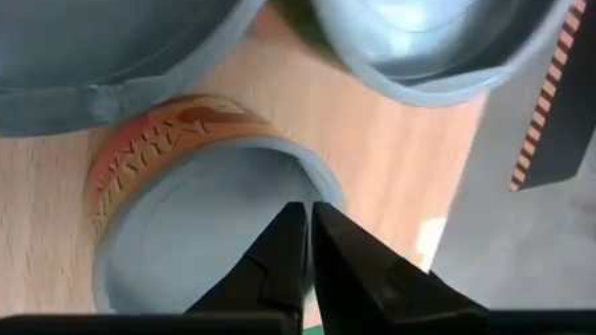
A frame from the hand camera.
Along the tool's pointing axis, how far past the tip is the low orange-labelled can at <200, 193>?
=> about 8 mm
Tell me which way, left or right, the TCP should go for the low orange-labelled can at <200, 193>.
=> left
